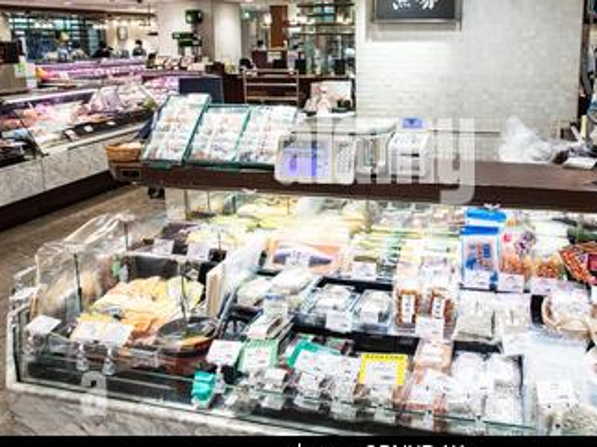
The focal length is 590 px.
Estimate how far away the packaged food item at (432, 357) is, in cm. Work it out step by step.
Edges: (412, 358), (452, 358)
Actual size ≈ 14.5 cm
Apparent size = 452 − 412 = 40 px
Depth = focal length × actual size ÷ apparent size = 590 × 14.5 ÷ 40 = 213.9 cm
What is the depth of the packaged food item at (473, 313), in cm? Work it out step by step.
Edges: (474, 290), (474, 341)
Actual size ≈ 20.1 cm
Apparent size = 341 − 290 = 51 px
Depth = focal length × actual size ÷ apparent size = 590 × 20.1 ÷ 51 = 232.5 cm
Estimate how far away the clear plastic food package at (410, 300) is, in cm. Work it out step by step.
Edges: (408, 277), (408, 330)
Actual size ≈ 21.4 cm
Apparent size = 330 − 277 = 53 px
Depth = focal length × actual size ÷ apparent size = 590 × 21.4 ÷ 53 = 238.2 cm
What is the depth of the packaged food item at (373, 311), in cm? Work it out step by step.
Edges: (373, 289), (373, 332)
Actual size ≈ 17.1 cm
Apparent size = 332 − 289 = 43 px
Depth = focal length × actual size ÷ apparent size = 590 × 17.1 ÷ 43 = 234.6 cm
